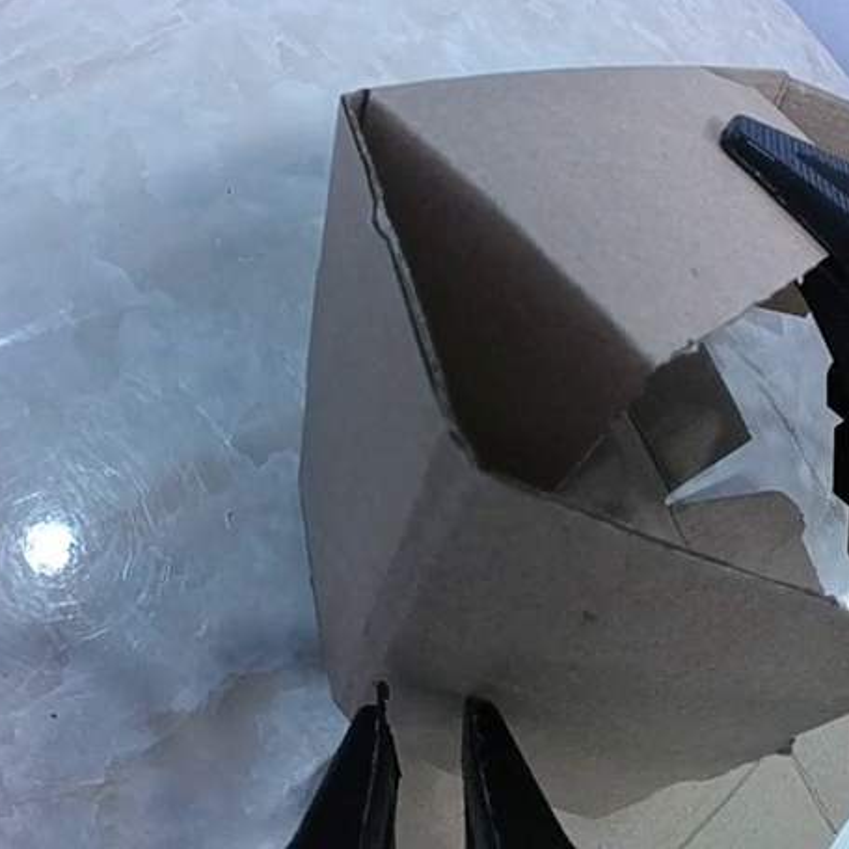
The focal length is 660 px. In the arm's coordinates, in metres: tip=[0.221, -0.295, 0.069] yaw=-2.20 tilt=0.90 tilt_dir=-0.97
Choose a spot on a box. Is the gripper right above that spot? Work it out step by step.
Box: at (539, 242)
Where the gripper would land: (406, 723)
Gap right in the picture ≈ -0.002 m
Gap up in the picture ≈ 0.059 m
Picture right, in the arm's axes = (cos(yaw), sin(yaw)) = (cos(-2.20), sin(-2.20)) = (-0.589, -0.808)
Picture up, in the arm's axes = (-sin(yaw), cos(yaw)) = (0.808, -0.589)
Move = gap right × picture right + gap up × picture up = -0.002 × (-0.589, -0.808) + 0.059 × (0.808, -0.589) = (0.049, -0.033) m
Target = tip + move = (0.221, -0.295) + (0.049, -0.033) = (0.270, -0.328) m
Distance to move = √(0.049² + (-0.033)²) = 0.059 m
Lined up (within 0.02 m)? 0.059 ≥ 0.02, so no
